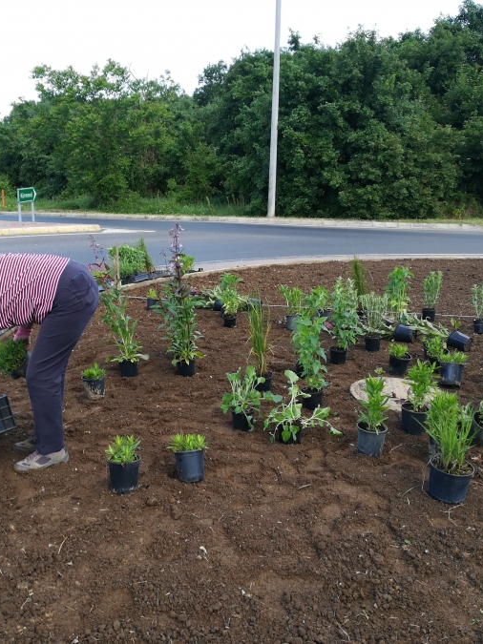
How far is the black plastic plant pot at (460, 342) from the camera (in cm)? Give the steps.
Opposite edges: (447, 338), (470, 345)
Physical size ≈ 21.9 cm
Size in the image = √((470 − 447)² + (345 − 338)²) = 24 px
Focal length ≈ 580 px
Depth = focal length × physical size / size in the image = 580 × 21.9 / 24 = 529.2 cm
